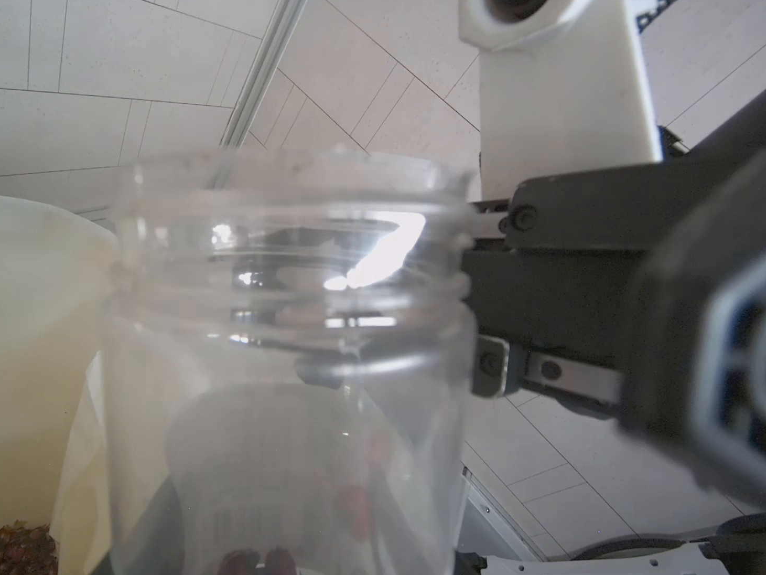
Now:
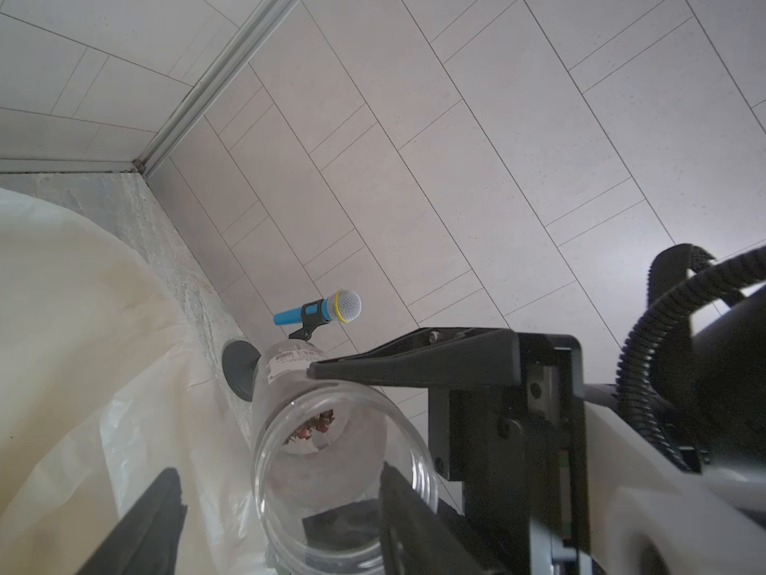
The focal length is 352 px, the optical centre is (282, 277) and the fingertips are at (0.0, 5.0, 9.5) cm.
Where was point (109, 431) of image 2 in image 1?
[95, 385]
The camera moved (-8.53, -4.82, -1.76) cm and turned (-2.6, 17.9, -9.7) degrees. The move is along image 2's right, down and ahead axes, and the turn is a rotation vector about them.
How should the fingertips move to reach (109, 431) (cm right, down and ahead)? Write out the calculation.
Match in image 1: (95, 385)
Lens distortion: small
Without the rotation = (95, 385) rotated by (2.6, -17.9, 9.7) degrees = (-97, 342)
Shift in x = -97 − 109 = -206 px
Pixels from centre = -97 − 282 = -379 px
Depth = (focal length × move right − pixels from centre × move ahead) ÷ shift = (352 × (-8.53) − (-379) × (-1.76)) ÷ (-206) = (-3002.56 − 667.04) ÷ (-206) = -3669.6 ÷ (-206) = 17.8 cm
Right of the camera ≈ -8.7 cm
Down from the camera ≈ 7.3 cm
Offset = (right, down, depth) − fingertips = (-8.7, 7.3, 17.8) − (0.0, 5.0, 9.5) = (-8.7, 2.3, 8.3) cm
Between the fingers? no
